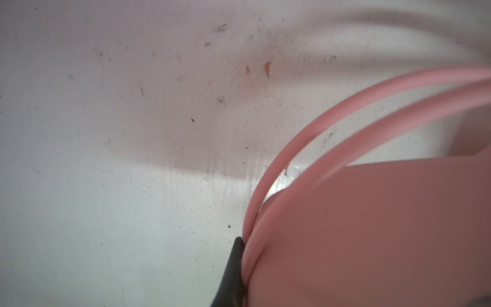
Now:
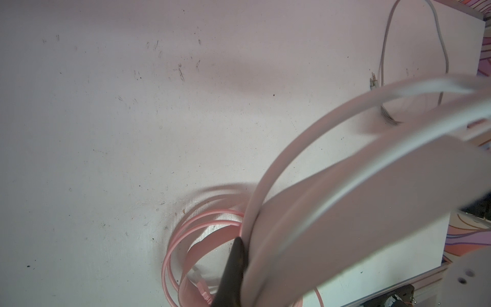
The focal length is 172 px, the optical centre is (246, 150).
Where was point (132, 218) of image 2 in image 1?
[154, 53]
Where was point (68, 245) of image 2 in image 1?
[45, 83]
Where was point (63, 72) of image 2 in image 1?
out of view
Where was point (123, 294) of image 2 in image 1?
[137, 212]
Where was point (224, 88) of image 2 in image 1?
out of view
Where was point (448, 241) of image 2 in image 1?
out of view
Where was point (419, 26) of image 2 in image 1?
out of view
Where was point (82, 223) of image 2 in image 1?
[61, 37]
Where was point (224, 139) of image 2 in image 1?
out of view
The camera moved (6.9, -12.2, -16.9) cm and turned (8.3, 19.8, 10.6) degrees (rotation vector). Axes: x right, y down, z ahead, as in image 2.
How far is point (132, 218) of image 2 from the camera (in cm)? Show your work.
Same point in image 1: (154, 53)
Lens distortion: small, but non-square pixels can throw off triangulation
Depth by eye ≈ 25.6 cm
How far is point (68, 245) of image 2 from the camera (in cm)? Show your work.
Same point in image 1: (45, 83)
Lens distortion: small, but non-square pixels can throw off triangulation
Depth by eye ≈ 23.5 cm
